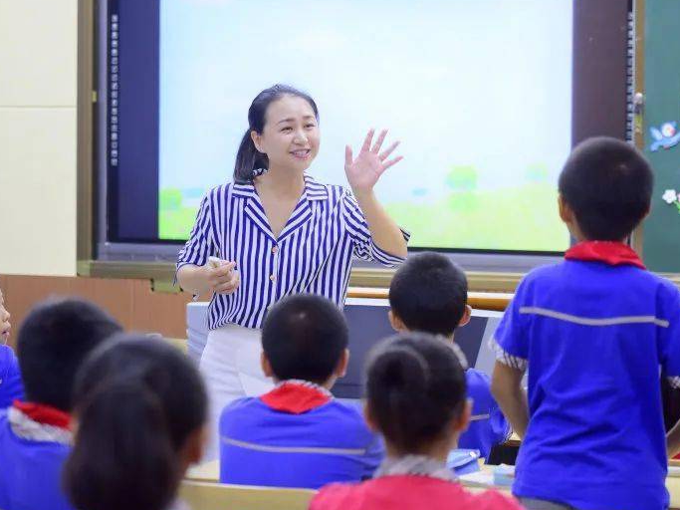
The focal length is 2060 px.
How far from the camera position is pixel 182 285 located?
516 cm

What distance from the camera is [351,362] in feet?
18.5

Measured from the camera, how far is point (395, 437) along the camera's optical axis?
2.86 m

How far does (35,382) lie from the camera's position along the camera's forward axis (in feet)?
10.5

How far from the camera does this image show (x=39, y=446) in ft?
10.2

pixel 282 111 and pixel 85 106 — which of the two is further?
pixel 85 106

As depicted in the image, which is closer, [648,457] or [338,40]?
[648,457]

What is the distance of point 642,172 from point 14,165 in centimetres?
576

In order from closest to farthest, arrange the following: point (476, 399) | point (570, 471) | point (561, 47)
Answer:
point (570, 471) → point (476, 399) → point (561, 47)

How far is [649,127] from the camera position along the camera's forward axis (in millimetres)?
7836

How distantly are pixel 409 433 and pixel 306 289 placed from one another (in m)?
2.39

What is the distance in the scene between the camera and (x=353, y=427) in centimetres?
373

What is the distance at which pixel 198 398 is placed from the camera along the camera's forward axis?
2.38 metres

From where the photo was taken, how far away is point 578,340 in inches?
142

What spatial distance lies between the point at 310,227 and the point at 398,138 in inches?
129

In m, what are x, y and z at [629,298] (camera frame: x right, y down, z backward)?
(0.50, 0.08, -3.57)

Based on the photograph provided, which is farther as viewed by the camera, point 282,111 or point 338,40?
point 338,40

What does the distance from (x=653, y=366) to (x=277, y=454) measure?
71 centimetres

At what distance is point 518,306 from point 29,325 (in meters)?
0.93

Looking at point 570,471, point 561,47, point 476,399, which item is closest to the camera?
point 570,471

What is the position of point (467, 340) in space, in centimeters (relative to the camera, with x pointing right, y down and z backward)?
(36, 24, -576)

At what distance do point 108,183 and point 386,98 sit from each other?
132 centimetres

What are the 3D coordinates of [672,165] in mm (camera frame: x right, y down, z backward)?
(1258, -337, -7790)
